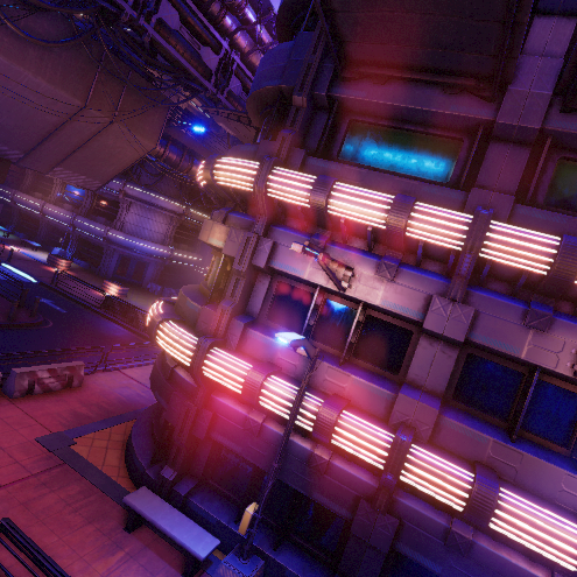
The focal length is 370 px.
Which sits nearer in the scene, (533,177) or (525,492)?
(525,492)

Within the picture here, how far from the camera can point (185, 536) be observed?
28.9 feet

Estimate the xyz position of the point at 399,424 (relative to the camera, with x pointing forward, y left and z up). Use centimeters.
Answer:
(797, -240, -291)

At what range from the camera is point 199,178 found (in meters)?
11.5

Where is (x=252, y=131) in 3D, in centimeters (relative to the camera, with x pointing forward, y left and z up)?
(1786, 169, 762)

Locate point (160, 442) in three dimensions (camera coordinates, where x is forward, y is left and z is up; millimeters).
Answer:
(10894, 3532, -4270)

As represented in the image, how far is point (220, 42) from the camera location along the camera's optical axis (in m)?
17.8

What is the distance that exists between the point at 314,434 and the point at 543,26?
10367 mm

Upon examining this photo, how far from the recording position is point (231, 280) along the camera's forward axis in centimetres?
996

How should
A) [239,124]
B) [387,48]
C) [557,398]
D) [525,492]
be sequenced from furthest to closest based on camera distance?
[239,124] > [387,48] > [557,398] > [525,492]

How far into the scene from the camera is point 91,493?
403 inches

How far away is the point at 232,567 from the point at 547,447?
6899 mm

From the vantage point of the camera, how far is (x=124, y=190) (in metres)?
35.6

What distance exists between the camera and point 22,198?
4130 cm

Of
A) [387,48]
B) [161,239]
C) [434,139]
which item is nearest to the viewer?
[387,48]

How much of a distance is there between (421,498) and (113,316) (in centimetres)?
2293

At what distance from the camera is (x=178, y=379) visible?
423 inches

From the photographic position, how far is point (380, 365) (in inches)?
356

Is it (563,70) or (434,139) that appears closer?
(563,70)

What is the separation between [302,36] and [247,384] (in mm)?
8921

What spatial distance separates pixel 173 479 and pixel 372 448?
5612 millimetres

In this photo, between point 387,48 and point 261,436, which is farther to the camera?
point 261,436

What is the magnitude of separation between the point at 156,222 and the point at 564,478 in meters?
36.4
